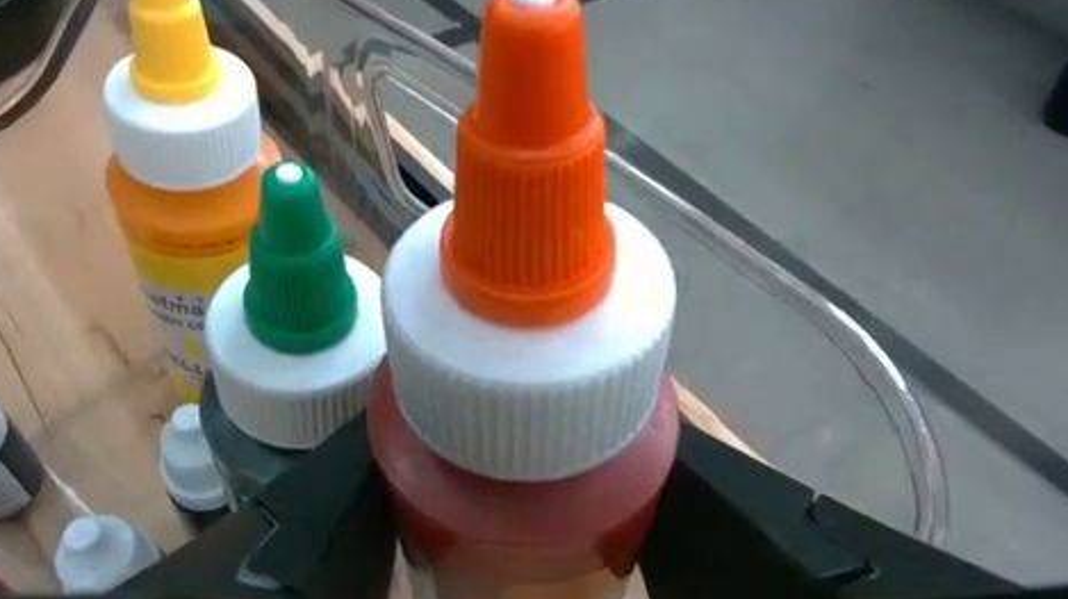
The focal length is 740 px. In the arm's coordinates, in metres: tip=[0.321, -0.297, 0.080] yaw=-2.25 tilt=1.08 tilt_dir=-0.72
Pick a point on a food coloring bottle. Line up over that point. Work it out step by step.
Food coloring bottle: pixel (520, 413)
Going straight down, the gripper lands at: (526, 441)
Offset right in the picture ≈ -0.008 m
Offset up in the picture ≈ -0.020 m, ignoring height (the point only appears above the landing spot because of the viewpoint)
Picture right, in the arm's axes = (cos(yaw), sin(yaw)) = (cos(-2.25), sin(-2.25)) = (-0.628, -0.778)
Picture up, in the arm's axes = (-sin(yaw), cos(yaw)) = (0.778, -0.628)
Move = offset right × picture right + offset up × picture up = -0.008 × (-0.628, -0.778) + (-0.020) × (0.778, -0.628) = (-0.011, 0.019) m
Goal = tip + move = (0.321, -0.297) + (-0.011, 0.019) = (0.310, -0.278) m
Distance to move = √((-0.011)² + 0.019²) = 0.022 m
Lined up already (within 0.02 m)? 0.022 ≥ 0.02, so no
